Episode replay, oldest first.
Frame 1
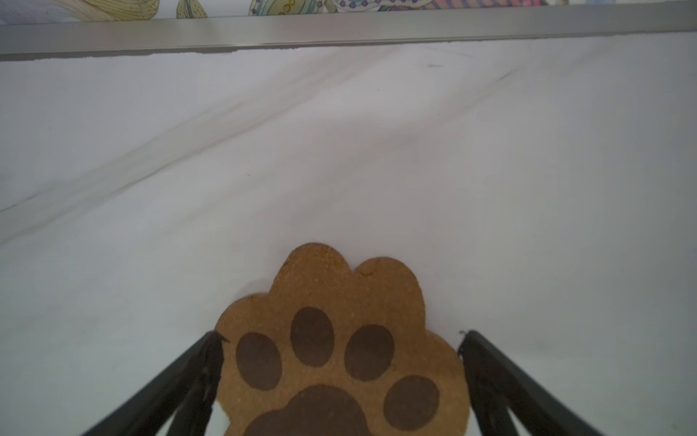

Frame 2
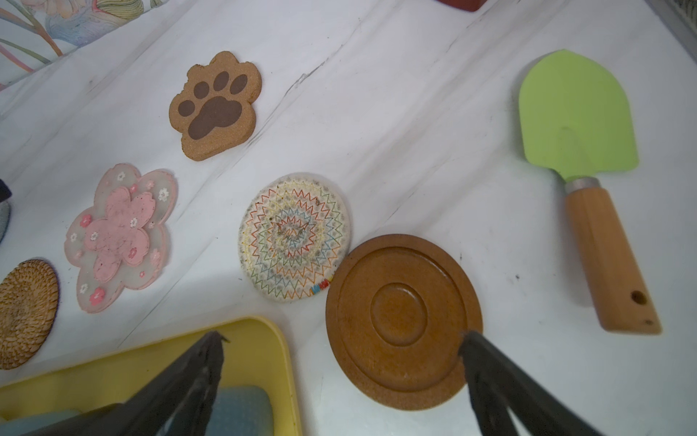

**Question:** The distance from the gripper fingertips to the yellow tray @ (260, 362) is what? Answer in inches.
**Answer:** About 5.5in

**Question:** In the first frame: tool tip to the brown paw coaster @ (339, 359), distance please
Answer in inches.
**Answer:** About 0.8in

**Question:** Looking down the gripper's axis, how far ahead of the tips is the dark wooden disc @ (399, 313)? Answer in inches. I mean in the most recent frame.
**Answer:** About 2.6in

